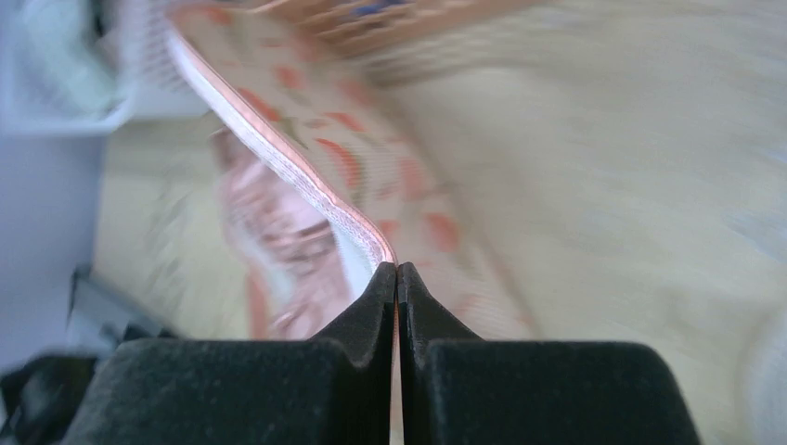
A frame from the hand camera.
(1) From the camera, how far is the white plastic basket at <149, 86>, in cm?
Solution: 35.9 centimetres.
